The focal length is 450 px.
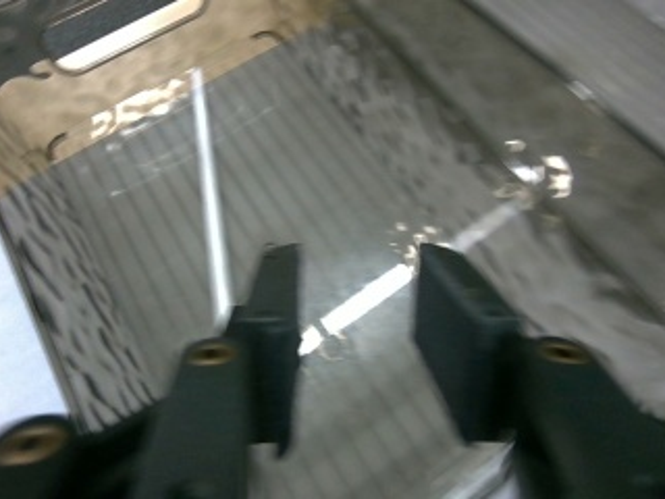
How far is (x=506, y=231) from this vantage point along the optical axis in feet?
0.71

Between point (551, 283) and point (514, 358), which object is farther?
point (551, 283)

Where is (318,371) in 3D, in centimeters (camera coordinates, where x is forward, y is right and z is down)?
(19.5, -0.6, 5.3)

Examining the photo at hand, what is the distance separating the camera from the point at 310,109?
0.810 feet

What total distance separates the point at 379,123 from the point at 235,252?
3.99 inches

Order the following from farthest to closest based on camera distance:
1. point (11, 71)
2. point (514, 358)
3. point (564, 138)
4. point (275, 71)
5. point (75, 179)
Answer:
1. point (275, 71)
2. point (75, 179)
3. point (11, 71)
4. point (564, 138)
5. point (514, 358)

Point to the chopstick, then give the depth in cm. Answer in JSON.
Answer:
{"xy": [464, 238], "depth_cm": 21.7}

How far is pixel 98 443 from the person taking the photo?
59 millimetres

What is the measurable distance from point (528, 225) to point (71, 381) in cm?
19.9

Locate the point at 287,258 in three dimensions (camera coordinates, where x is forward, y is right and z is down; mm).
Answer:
(101, -10, 2)

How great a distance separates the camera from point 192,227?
22.1 cm

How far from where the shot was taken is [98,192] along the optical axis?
0.23 meters

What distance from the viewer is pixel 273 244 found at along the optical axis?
21.7 cm

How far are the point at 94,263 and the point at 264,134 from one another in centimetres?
10.8

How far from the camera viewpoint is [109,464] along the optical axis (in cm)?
6.0

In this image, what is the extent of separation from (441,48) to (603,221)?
0.332 ft

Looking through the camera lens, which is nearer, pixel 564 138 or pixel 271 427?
pixel 271 427

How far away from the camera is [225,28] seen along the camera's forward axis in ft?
0.83

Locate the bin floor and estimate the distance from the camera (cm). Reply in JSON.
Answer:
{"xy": [142, 208], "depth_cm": 22.6}
